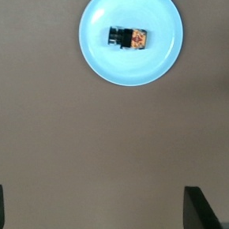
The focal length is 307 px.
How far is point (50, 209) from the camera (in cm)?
66.3
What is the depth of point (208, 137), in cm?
60.0
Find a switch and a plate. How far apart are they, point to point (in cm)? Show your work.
Switch: pixel (128, 37), depth ~ 53.9 cm
Plate: pixel (135, 70), depth ~ 57.6 cm
Difference in the image plane ~ 5.8 cm
Depth difference = 57.6 - 53.9 = 3.7 cm
Straight-line distance = sqrt(difference in the image plane**2 + depth difference**2) = sqrt(5.8**2 + 3.7**2) = 6.9 cm
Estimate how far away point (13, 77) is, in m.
0.60
